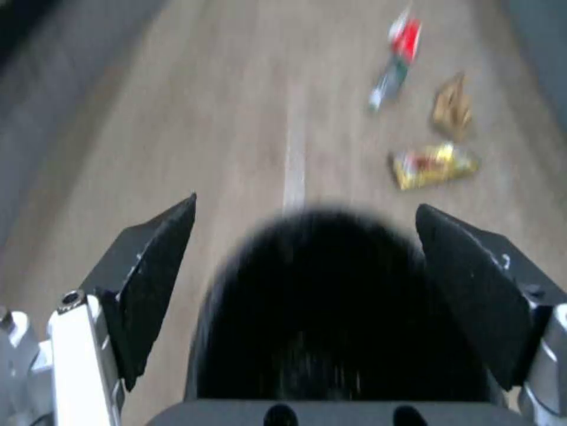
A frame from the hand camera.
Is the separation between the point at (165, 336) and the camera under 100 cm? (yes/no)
yes
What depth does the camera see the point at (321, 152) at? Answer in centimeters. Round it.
Approximately 71 cm.
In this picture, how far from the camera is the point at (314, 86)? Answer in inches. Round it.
Maybe 32 in.
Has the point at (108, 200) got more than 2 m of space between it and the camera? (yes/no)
no
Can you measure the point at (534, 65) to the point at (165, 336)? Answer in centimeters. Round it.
~118 cm
